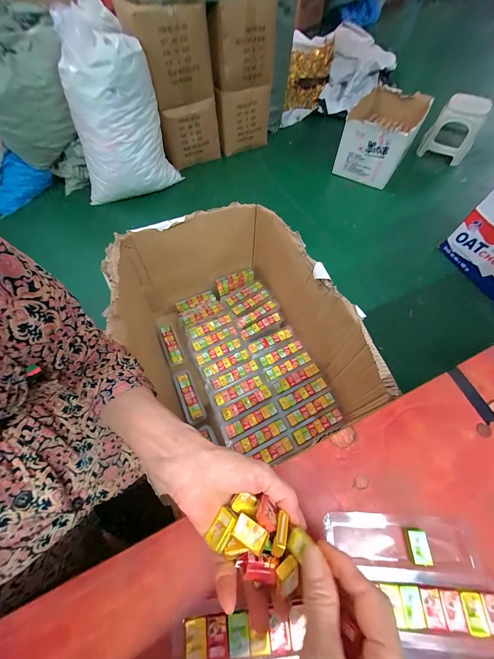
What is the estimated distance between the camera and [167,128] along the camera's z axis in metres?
1.40

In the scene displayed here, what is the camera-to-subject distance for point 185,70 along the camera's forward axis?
1.13 meters

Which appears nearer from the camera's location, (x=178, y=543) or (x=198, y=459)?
(x=198, y=459)

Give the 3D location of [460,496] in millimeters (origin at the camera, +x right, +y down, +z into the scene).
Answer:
(223, 173, 250)

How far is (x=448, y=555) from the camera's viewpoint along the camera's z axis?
0.22 metres

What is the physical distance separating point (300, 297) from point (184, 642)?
1.861ft

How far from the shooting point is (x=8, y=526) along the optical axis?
0.25 meters

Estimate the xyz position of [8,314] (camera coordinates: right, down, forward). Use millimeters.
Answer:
(-208, -13, 209)

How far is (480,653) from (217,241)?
2.339 feet

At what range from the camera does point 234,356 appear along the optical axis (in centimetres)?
62.7

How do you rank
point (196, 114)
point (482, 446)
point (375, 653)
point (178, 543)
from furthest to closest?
point (196, 114) > point (482, 446) > point (178, 543) > point (375, 653)

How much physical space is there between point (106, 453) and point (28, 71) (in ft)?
5.39

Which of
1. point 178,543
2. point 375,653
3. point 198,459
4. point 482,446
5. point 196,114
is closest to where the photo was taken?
point 375,653

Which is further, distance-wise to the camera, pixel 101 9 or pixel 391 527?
pixel 101 9

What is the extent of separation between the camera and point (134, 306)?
0.65m

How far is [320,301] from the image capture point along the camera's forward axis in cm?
54.2

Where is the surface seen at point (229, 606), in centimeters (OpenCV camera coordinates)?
(-1.2, 18.8, 16.3)

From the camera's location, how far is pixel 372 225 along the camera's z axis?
5.272 feet

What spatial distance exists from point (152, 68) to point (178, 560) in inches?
68.12

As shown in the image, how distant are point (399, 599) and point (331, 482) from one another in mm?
94

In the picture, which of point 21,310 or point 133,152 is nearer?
point 21,310

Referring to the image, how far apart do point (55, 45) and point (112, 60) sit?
332mm

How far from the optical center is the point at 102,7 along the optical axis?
973mm
